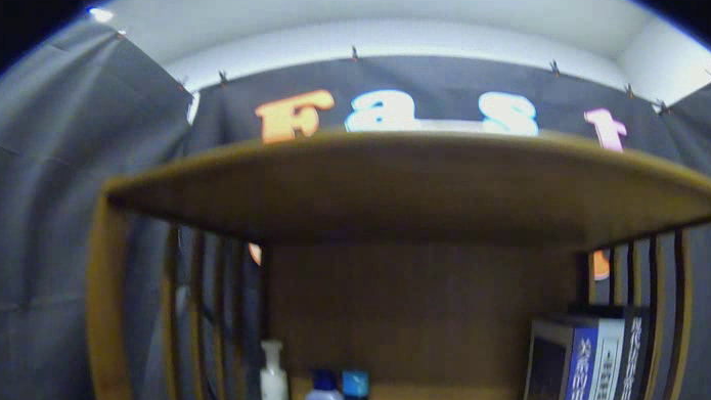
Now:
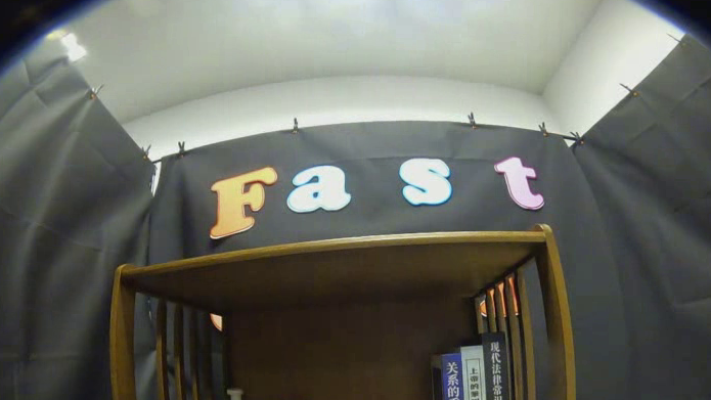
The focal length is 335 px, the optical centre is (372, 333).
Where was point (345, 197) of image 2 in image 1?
[420, 124]
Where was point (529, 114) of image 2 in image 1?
[610, 76]
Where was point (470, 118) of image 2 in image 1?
[552, 65]
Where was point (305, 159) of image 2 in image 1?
[366, 84]
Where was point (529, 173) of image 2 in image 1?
[620, 129]
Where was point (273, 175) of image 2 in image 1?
[329, 99]
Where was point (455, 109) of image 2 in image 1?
[534, 58]
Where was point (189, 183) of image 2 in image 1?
[231, 112]
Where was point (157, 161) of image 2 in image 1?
[194, 91]
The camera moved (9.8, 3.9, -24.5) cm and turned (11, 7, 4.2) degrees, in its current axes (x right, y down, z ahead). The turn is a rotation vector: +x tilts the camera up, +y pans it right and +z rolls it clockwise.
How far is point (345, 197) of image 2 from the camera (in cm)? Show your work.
Match in image 1: (420, 124)
Lens distortion: too large to triangulate
Depth by eye: about 124.4 cm
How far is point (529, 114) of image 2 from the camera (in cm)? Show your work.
Match in image 1: (610, 76)
Lens distortion: too large to triangulate
Depth by eye: about 148.9 cm
